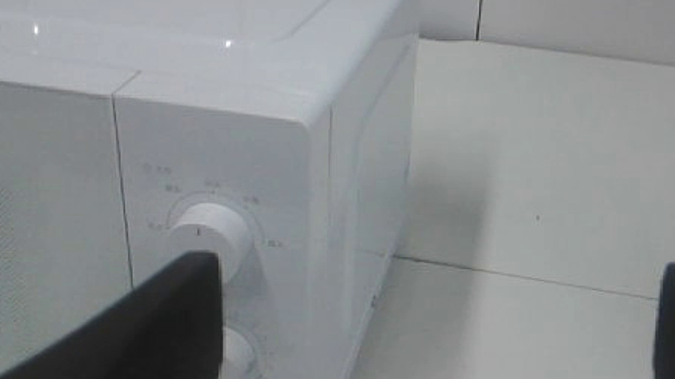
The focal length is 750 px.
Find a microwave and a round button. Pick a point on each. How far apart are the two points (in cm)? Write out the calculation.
Microwave: pixel (174, 100), depth ≈ 34.8 cm
Round button: pixel (208, 227), depth ≈ 35.2 cm
Gap in the image plane ≈ 6.1 cm
Depth gap = 35.2 - 34.8 = 0.4 cm
Distance = √(gap in the image plane² + depth gap²) = √(6.1² + 0.4²) = 6.1 cm
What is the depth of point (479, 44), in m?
1.125
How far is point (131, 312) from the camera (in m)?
0.093
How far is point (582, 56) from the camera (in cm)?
110.5
